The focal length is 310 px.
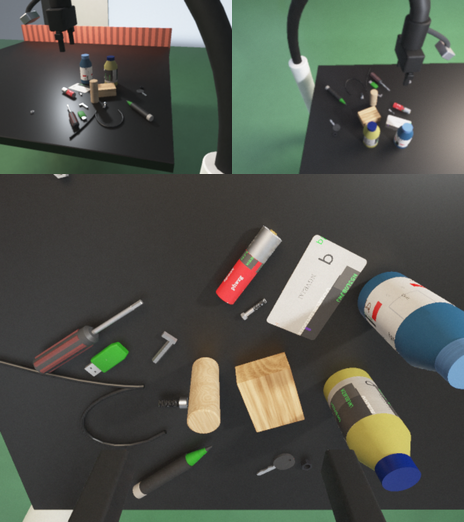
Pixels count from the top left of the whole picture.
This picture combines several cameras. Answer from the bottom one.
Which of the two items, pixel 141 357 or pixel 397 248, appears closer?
pixel 397 248

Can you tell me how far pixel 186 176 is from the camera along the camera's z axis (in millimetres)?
223

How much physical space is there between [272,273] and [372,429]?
156 millimetres

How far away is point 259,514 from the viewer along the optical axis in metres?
1.926

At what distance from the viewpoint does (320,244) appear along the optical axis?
0.828ft

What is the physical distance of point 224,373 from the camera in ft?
1.041

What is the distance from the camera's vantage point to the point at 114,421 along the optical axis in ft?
1.129

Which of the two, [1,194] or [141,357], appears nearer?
[1,194]

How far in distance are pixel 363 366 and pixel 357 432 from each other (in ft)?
0.280

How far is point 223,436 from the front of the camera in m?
0.365

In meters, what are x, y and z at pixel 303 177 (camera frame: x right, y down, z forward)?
(0.054, -0.126, 0.227)

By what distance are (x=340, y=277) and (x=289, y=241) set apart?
0.189 ft

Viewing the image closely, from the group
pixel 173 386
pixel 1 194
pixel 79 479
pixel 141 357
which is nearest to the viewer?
pixel 1 194

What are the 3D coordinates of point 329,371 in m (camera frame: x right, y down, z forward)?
(0.103, 0.024, 0.323)

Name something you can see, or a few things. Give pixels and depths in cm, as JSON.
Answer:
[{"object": "bolt", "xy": [252, 309], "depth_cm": 27.6}, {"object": "bottle", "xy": [416, 324], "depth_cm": 20.6}, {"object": "card", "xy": [315, 288], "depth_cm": 27.2}, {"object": "block", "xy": [269, 392], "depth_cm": 29.7}, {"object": "battery", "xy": [249, 265], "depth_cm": 24.1}, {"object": "hex key", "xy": [165, 348], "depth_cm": 29.1}]

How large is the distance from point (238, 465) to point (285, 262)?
26.5cm

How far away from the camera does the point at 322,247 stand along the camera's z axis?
25.4 cm

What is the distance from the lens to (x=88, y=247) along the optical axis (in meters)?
0.245
